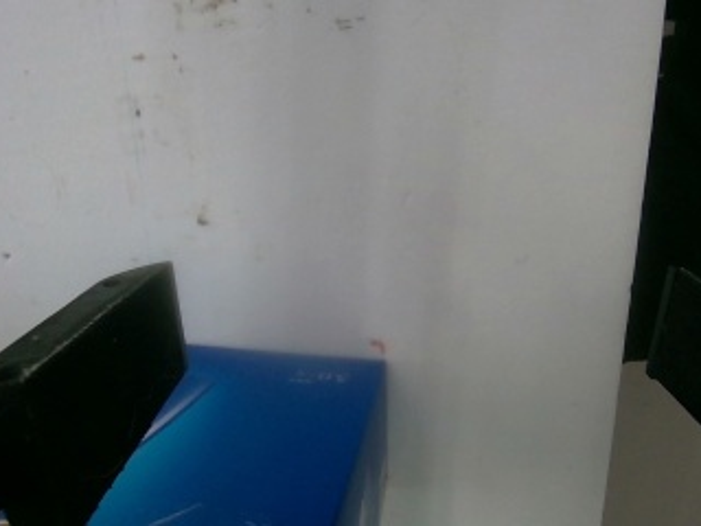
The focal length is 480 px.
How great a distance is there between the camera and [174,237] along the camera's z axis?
12.27 inches

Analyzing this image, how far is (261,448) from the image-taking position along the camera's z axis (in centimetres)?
21.9

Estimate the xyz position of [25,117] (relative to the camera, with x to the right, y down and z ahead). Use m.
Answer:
(-0.210, -0.094, 0.313)

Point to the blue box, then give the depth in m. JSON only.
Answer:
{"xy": [266, 439], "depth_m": 0.226}

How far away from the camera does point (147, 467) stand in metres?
0.21

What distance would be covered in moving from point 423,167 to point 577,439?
194 mm

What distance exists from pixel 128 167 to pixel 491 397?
27.2cm

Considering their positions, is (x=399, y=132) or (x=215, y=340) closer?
(x=399, y=132)

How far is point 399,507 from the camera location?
12.88 inches

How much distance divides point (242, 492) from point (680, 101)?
0.36 m

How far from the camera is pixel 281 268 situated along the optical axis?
30.2 cm

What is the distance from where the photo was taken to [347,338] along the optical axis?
304 mm

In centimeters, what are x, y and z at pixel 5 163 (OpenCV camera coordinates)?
(-23.0, -6.7, 32.4)

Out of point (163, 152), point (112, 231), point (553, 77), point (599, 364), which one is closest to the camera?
point (553, 77)

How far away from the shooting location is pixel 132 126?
29.9 centimetres

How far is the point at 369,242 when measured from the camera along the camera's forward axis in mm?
286

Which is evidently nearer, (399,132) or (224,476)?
(224,476)

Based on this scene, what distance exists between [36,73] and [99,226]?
10.1 centimetres
